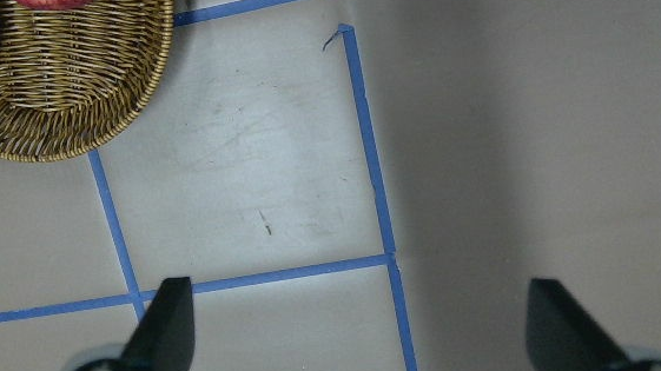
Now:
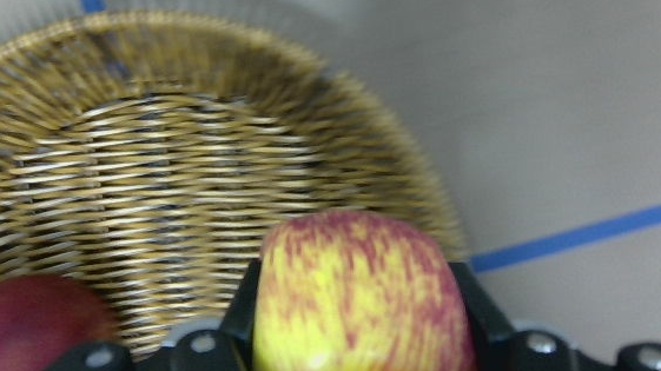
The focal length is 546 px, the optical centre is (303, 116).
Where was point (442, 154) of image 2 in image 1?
out of view
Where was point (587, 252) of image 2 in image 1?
[266, 9]
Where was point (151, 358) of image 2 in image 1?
on the gripper
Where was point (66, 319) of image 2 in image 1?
out of view
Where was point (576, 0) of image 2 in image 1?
out of view
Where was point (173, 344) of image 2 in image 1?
on the gripper
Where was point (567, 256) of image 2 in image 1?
[254, 10]
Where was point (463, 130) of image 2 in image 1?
out of view
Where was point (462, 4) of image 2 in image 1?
out of view
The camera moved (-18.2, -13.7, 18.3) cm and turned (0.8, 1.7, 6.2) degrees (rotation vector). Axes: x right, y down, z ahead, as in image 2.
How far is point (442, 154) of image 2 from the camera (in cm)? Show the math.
Match in image 1: out of view, so can't triangulate
Estimated depth: about 24.3 cm
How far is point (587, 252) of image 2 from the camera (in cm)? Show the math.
Match in image 1: (266, 9)
Lens distortion: small
Without the rotation = (266, 9) rotated by (-0.8, -1.7, -6.2) degrees = (239, 22)
Parallax in x = 239 - 587 = -348 px
Pixels from centre = 239 - 303 = -64 px
Depth = (focal length * move right - pixels from centre * move ahead) / parallax = (546 * (-18.2) - (-64) * 18.3) / (-348) = (-9937.2 - (-1171.2)) / (-348) = -8766 / (-348) = 25.2 cm
